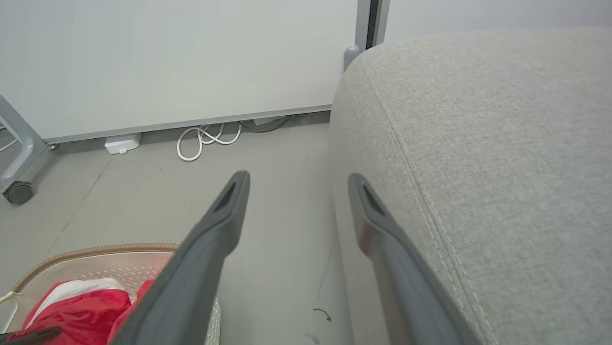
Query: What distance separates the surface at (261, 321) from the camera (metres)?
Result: 0.425 metres
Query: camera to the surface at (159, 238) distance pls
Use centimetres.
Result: 54.4 centimetres
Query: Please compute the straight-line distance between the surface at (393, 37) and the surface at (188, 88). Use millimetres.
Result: 540 millimetres
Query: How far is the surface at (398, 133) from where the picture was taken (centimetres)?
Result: 22.3 centimetres
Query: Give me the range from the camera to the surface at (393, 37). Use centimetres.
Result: 60.6 centimetres
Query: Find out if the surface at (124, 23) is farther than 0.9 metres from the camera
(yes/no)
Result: no
